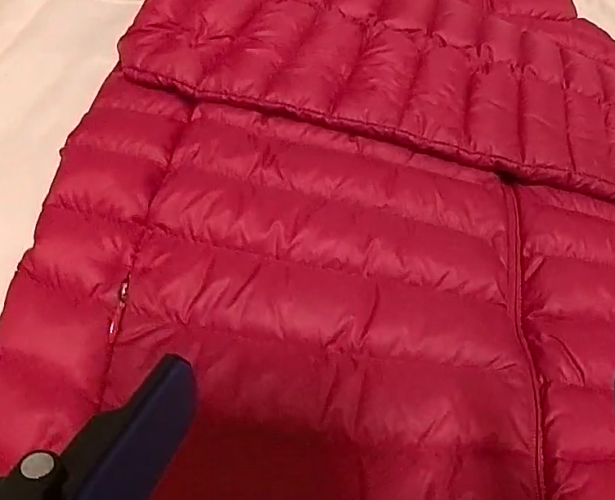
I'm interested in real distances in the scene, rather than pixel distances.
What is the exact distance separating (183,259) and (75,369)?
63 millimetres

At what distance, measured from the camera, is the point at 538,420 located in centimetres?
17.9

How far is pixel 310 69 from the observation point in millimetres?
256

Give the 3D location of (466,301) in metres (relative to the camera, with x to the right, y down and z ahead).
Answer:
(0.067, 0.023, 0.206)

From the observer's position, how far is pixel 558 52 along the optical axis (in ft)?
1.00

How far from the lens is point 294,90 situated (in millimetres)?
248

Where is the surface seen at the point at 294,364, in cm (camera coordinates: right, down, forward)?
(-0.6, 4.2, 18.2)

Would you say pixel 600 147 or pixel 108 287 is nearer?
pixel 108 287

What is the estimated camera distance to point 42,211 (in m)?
0.20

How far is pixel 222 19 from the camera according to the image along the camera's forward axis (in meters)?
0.26

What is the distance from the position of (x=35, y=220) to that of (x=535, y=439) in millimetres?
240

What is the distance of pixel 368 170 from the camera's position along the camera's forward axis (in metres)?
0.23

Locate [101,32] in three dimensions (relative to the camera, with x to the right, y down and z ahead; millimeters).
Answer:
(-143, -138, 293)

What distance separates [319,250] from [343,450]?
0.273 feet

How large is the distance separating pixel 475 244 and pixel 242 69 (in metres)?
0.15

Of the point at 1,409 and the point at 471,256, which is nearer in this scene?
the point at 1,409

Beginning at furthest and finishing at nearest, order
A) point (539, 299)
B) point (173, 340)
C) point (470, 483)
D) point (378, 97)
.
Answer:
point (378, 97) > point (539, 299) > point (173, 340) > point (470, 483)

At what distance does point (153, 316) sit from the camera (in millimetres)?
189

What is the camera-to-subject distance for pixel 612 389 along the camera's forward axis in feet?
0.63

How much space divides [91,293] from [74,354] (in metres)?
0.03

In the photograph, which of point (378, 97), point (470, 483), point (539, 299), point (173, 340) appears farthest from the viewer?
point (378, 97)

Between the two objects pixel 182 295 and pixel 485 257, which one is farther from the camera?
pixel 485 257

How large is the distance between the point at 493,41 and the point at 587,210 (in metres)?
0.13
